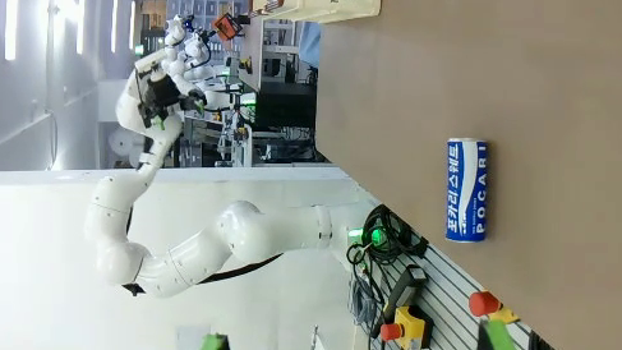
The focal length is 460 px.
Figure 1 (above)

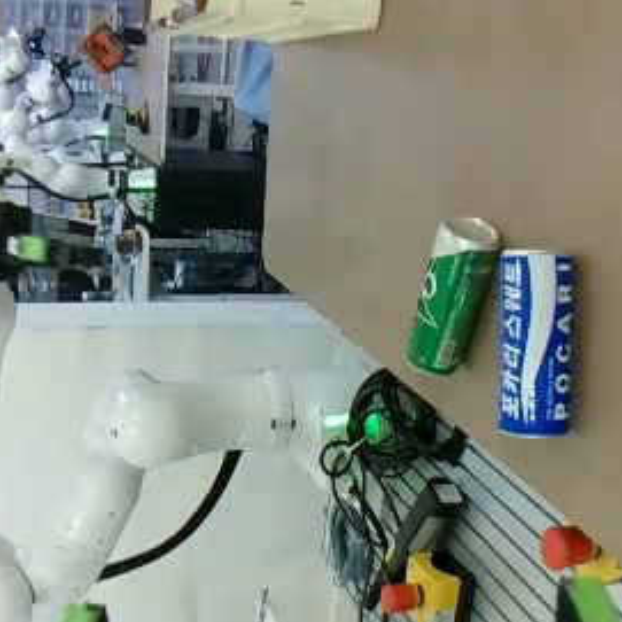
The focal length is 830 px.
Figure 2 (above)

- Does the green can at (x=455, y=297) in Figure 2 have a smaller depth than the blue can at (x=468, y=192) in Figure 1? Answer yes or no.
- No.
